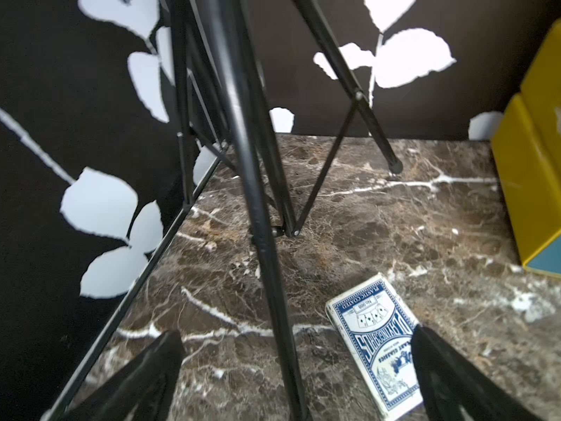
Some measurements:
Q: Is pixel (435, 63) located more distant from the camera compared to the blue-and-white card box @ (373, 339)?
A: yes
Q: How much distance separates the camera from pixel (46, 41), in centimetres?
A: 23.3
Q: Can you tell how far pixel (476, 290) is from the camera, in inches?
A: 8.9
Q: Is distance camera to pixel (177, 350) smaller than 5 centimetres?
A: no
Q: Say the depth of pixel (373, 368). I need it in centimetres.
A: 18.8
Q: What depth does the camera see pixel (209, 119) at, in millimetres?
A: 456
